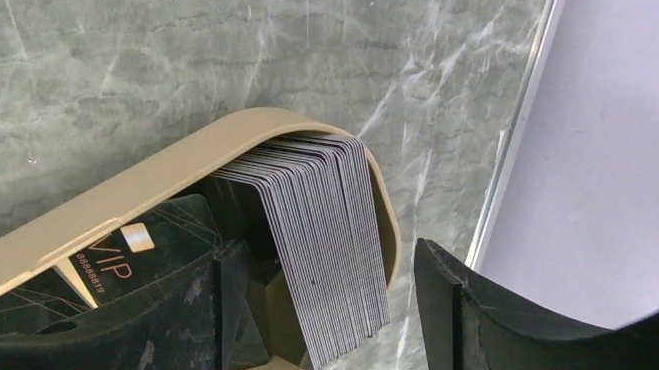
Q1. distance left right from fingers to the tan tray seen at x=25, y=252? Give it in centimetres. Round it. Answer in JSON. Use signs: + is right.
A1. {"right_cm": -9}

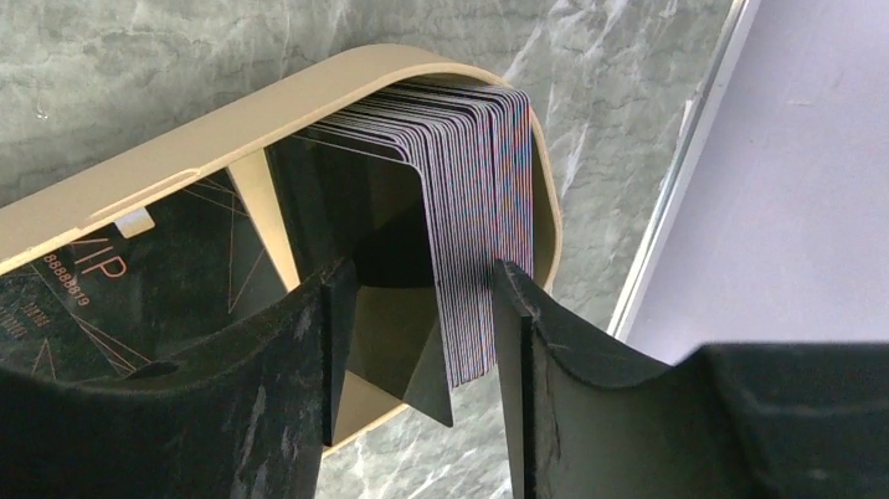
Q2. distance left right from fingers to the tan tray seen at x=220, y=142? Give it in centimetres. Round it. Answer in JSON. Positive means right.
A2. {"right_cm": -5}

